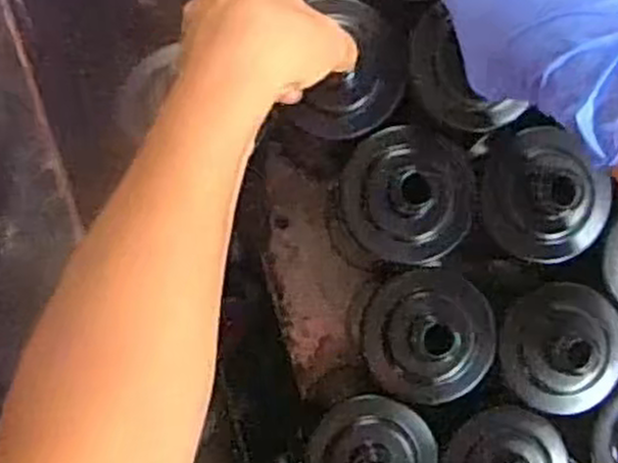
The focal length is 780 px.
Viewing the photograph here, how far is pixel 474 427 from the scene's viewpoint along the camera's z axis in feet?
1.459

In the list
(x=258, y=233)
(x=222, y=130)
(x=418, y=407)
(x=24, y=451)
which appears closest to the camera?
(x=24, y=451)

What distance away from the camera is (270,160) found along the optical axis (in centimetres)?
59.6

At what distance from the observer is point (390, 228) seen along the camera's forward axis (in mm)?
451

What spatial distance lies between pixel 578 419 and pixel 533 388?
3.5cm

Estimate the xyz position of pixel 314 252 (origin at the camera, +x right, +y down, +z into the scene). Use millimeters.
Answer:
(6, 17, 606)

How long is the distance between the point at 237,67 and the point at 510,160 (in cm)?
19.9

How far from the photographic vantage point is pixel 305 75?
1.192 feet

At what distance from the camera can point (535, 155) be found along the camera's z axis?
45.6cm

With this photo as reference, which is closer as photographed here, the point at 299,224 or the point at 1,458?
the point at 1,458

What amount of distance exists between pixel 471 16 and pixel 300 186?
10.00 inches

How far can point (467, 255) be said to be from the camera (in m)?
0.458

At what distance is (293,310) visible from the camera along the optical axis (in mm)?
607

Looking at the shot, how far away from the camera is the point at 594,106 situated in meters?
0.310

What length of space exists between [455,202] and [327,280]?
0.181m

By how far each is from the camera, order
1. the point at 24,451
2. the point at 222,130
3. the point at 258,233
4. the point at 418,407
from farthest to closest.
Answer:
the point at 258,233, the point at 418,407, the point at 222,130, the point at 24,451

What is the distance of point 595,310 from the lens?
44.7cm

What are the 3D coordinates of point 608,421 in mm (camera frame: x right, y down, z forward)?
(182, 114, 447)

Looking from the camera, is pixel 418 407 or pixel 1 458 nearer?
pixel 1 458

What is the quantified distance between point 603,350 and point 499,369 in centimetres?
6.4

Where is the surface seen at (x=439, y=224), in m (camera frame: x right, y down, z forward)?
(0.076, -0.004, 0.449)

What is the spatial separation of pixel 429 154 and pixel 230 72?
16.7cm
